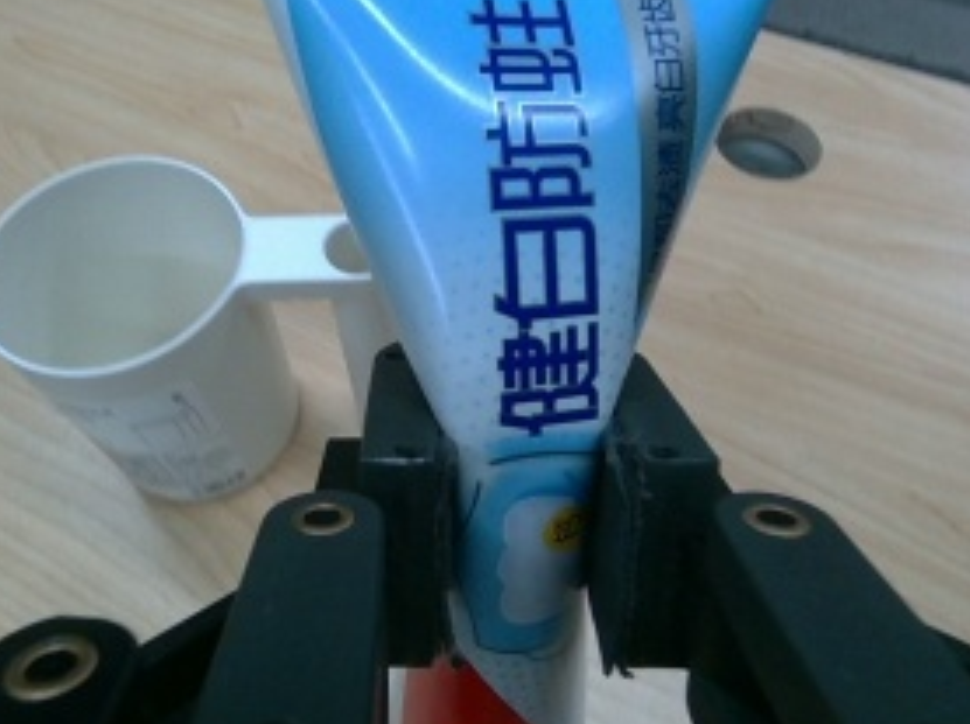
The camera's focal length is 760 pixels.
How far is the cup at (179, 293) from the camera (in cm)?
23.9
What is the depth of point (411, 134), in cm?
7.3
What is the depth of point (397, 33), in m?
0.072
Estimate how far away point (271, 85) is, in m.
0.387
